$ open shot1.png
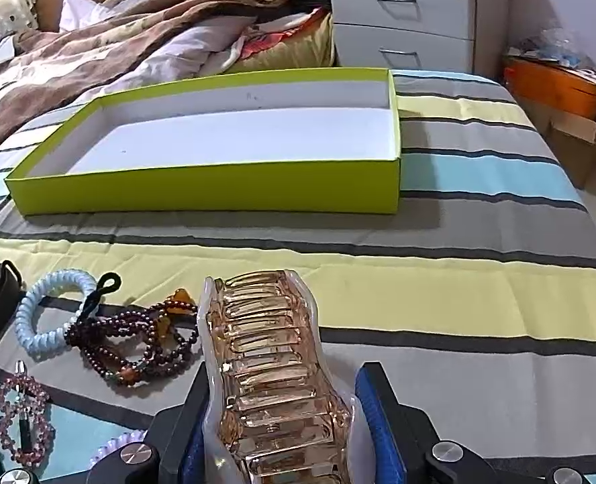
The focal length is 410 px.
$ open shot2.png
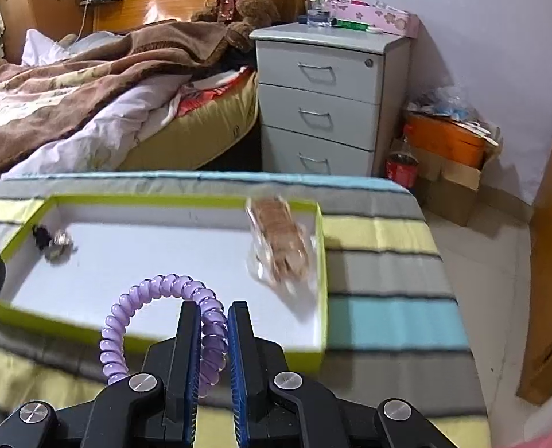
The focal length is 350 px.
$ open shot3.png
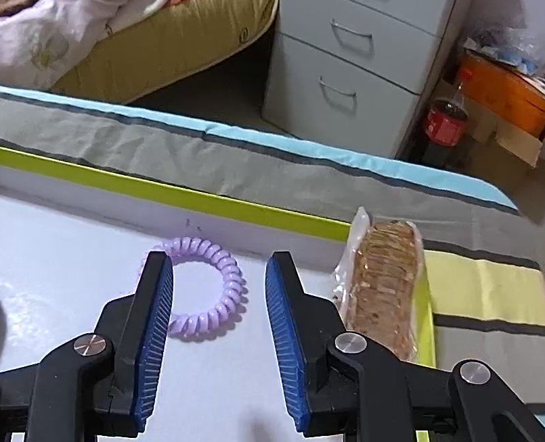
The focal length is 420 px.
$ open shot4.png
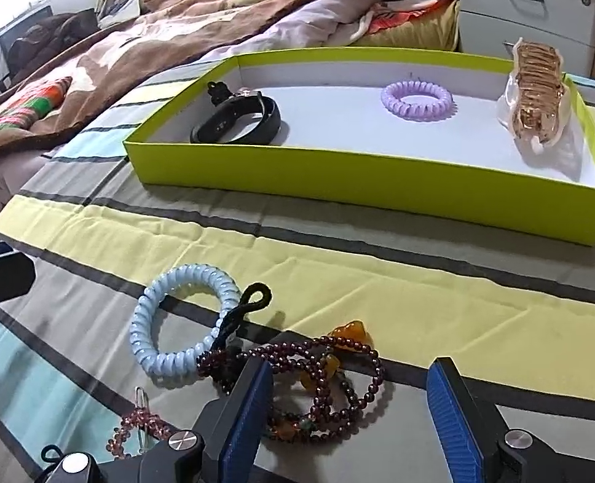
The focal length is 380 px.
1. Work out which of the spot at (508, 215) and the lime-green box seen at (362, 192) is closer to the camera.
The spot at (508, 215) is nearer the lens.
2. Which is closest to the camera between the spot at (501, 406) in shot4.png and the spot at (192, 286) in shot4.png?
The spot at (501, 406) in shot4.png is closest.
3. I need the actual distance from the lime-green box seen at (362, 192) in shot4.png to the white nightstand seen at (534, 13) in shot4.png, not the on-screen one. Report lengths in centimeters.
Just about 89.0 cm.
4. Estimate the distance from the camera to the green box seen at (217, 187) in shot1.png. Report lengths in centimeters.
The camera is 22.6 cm from the green box seen at (217, 187) in shot1.png.
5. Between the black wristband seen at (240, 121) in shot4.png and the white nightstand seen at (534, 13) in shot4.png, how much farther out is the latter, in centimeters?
Roughly 38.8 cm.
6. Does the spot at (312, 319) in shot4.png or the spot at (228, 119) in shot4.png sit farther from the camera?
The spot at (228, 119) in shot4.png is further.
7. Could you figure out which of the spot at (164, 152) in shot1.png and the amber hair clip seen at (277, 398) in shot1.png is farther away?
The spot at (164, 152) in shot1.png is further.
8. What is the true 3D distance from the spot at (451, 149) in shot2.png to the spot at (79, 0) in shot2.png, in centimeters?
It's about 219.6 cm.
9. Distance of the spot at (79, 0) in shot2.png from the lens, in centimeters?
Approximately 163.6 cm.
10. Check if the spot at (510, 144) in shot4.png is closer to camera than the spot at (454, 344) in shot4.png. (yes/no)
No
